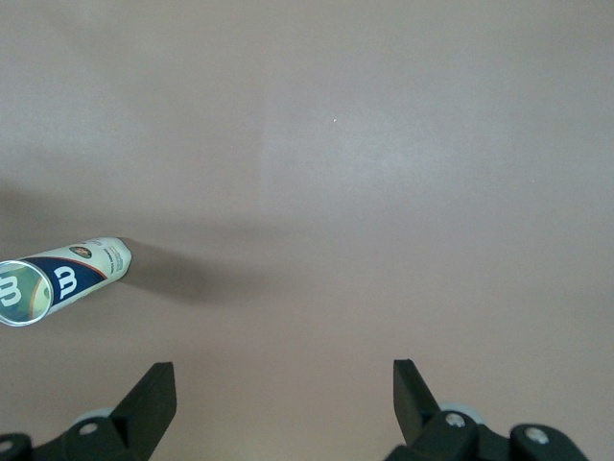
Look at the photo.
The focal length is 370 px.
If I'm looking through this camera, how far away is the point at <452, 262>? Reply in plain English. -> It's about 24.2 inches away.
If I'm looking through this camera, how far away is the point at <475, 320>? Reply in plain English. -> It's about 24.6 inches away.
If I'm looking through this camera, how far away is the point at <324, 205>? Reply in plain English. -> It's about 23.7 inches away.
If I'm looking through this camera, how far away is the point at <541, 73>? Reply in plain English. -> It's about 22.8 inches away.
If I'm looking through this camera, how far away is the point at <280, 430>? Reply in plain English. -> It's about 25.6 inches away.
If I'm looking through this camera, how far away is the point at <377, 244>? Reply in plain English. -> It's about 24.0 inches away.
